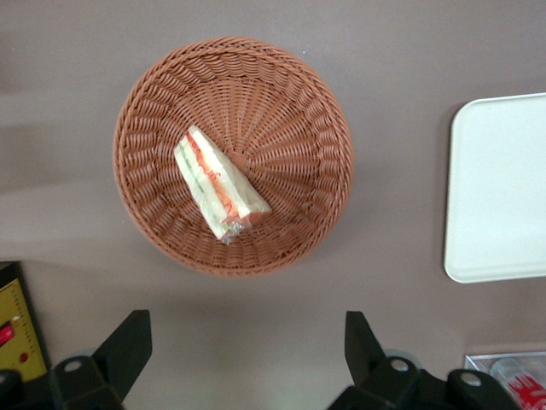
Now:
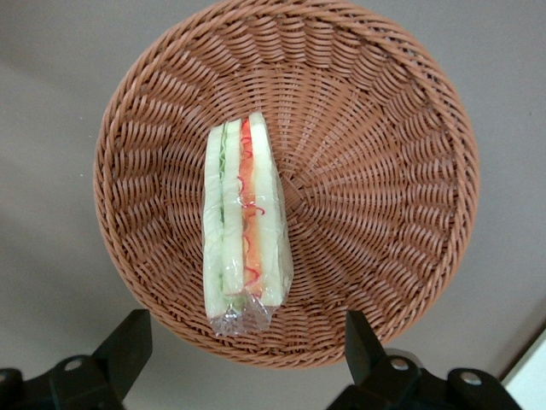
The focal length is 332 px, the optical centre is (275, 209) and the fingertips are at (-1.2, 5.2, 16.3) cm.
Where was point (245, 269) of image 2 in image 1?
[224, 206]
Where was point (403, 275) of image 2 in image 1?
[324, 197]
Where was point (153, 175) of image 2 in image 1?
[160, 195]
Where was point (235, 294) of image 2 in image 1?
[224, 220]
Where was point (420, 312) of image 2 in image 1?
[335, 217]
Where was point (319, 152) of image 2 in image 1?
[251, 127]
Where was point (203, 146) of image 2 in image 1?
[175, 162]
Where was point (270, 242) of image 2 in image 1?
[229, 185]
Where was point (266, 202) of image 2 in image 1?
[218, 168]
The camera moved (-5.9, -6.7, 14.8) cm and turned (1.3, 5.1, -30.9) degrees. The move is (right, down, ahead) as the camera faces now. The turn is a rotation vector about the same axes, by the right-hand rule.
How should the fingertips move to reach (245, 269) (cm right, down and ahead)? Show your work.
Match in image 1: (224, 206)
Lens distortion: small
Corrected for the turn = (224, 206) rotated by (-1.3, -5.1, 30.9) degrees = (202, 179)
Disparity in y = 179 - 269 = -90 px
Pixels from centre = 179 - 209 = -30 px
Depth = (focal length * move down - pixels from centre * move ahead) / disparity = (332 * (-6.7) - (-30) * 14.8) / (-90) = (-2224.4 - (-444)) / (-90) = -1780.4 / (-90) = 19.8 cm
Right of the camera = (x - centre x) * depth / focal length = (245 - 275) * 19.8 / 332 = -1.8 cm
Down from the camera = (y - centre y) * depth / focal length = (269 - 209) * 19.8 / 332 = 3.6 cm
Offset = (right, down, depth) - fingertips = (-1.8, 3.6, 19.8) - (-1.2, 5.2, 16.3) = (-0.6, -1.6, 3.5) cm
Would the fingertips close on that exact spot? no
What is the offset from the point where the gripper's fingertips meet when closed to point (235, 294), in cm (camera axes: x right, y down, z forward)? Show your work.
Match in image 1: (224, 220)
Lens distortion: small
Corrected for the turn = (224, 220) rotated by (-1.3, -5.1, 30.9) degrees = (194, 191)
Disparity in y = 191 - 294 = -103 px
Pixels from centre = 191 - 209 = -18 px
Depth = (focal length * move down - pixels from centre * move ahead) / disparity = (332 * (-6.7) - (-18) * 14.8) / (-103) = (-2224.4 - (-266.4)) / (-103) = -1958 / (-103) = 19.0 cm
Right of the camera = (x - centre x) * depth / focal length = (235 - 275) * 19.0 / 332 = -2.3 cm
Down from the camera = (y - centre y) * depth / focal length = (294 - 209) * 19.0 / 332 = 4.9 cm
Offset = (right, down, depth) - fingertips = (-2.3, 4.9, 19.0) - (-1.2, 5.2, 16.3) = (-1.1, -0.3, 2.7) cm
Would the fingertips close on that exact spot? no
